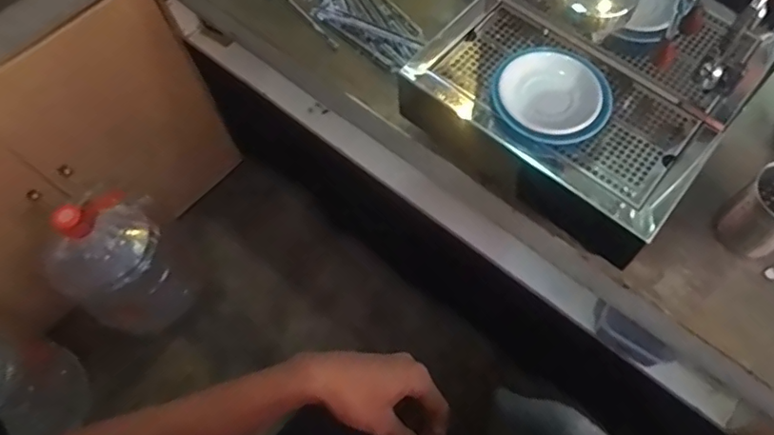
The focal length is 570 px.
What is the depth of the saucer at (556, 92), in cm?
75.6
